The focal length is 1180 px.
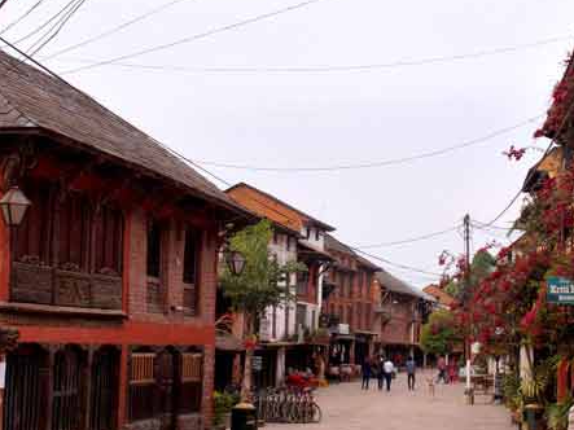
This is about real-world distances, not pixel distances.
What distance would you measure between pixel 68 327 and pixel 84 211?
2183 millimetres

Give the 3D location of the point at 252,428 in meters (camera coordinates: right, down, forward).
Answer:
(-0.82, 5.02, 27.76)

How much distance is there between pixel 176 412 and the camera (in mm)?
25885

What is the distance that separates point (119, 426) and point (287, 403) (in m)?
17.9

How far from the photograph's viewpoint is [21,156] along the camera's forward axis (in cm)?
1801

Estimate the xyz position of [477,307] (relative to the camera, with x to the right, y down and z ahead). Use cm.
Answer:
(555, 270, 3408)

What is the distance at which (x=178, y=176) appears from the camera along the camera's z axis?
24.8 metres

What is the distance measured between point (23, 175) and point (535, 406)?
1795cm

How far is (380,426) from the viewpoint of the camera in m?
37.3

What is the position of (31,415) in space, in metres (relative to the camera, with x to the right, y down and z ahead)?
(-4.09, 3.22, 19.16)

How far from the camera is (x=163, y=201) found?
2428 cm

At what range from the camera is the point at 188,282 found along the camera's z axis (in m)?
26.9

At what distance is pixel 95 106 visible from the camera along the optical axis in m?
25.9

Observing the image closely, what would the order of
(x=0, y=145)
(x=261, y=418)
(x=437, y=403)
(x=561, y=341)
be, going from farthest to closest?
1. (x=437, y=403)
2. (x=261, y=418)
3. (x=561, y=341)
4. (x=0, y=145)

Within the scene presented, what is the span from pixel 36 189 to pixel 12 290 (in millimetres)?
2000

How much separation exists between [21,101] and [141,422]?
7.85 meters

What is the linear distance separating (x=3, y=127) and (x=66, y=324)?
3.93m

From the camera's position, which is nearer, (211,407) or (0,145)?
(0,145)

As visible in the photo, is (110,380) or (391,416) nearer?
(110,380)

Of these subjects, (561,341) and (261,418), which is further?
(261,418)

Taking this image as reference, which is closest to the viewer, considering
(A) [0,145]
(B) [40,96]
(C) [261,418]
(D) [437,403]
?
(A) [0,145]

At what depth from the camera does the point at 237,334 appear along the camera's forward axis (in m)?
50.3

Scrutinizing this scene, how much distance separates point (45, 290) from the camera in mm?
19166
